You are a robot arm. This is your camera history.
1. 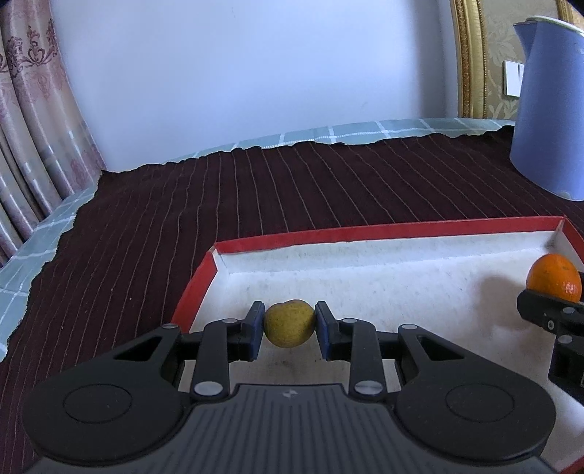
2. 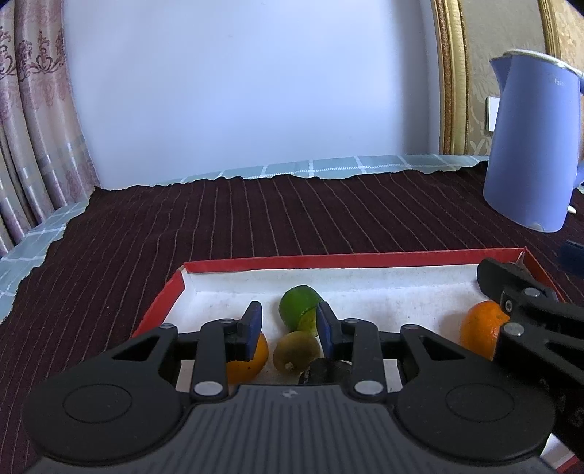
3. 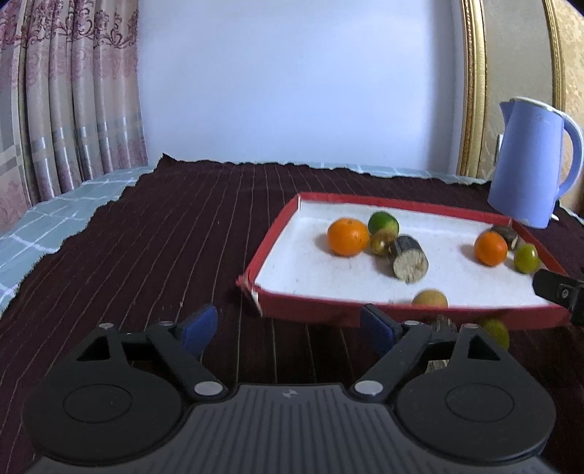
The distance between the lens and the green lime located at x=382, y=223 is 0.282 m.
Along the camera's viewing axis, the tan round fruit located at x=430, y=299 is 0.174 m out.
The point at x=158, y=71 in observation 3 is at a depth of 0.826 m.
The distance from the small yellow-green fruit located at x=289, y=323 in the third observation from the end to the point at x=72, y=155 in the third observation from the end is 1.099 m.
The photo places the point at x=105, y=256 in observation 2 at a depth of 0.313 m.
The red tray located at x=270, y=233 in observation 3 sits 0.251 m from the camera.
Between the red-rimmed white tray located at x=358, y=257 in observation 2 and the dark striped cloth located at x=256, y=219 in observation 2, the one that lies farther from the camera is the dark striped cloth.
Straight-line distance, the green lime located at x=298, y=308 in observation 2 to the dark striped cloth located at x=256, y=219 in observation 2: 0.184 m.
